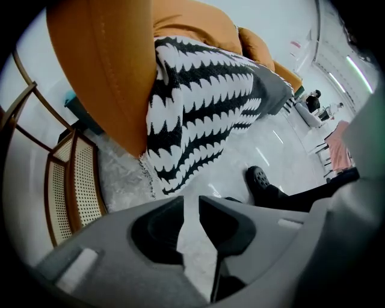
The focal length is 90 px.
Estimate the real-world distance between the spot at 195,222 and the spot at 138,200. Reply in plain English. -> The distance of the spot at 195,222 from the spot at 138,200 is about 26.2 cm.
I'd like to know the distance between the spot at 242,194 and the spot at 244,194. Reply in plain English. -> The actual distance between the spot at 242,194 and the spot at 244,194 is close to 1.1 cm.
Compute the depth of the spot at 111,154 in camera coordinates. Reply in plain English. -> The estimated depth of the spot at 111,154 from the camera is 39.5 cm.
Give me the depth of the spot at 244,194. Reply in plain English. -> From the viewpoint of this photo, the spot at 244,194 is 37.1 cm away.
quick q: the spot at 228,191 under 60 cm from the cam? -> Yes
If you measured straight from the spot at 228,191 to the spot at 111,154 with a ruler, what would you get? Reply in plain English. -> Between the spot at 228,191 and the spot at 111,154, the distance is 61.6 cm.
